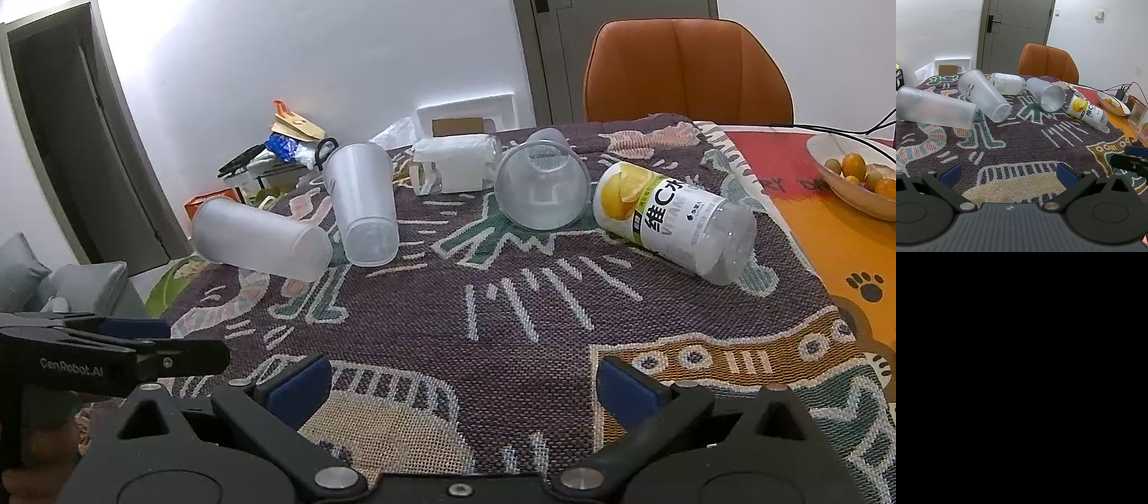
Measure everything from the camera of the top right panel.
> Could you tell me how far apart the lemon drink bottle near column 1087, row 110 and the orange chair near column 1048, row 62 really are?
65.7 cm
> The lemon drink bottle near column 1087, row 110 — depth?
37.8 cm
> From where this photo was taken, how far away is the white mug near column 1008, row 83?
41.4 cm
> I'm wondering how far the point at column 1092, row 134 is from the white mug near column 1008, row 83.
28.0 cm
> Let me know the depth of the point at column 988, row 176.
21.5 cm
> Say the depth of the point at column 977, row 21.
124.6 cm
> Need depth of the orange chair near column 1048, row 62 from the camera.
90.8 cm
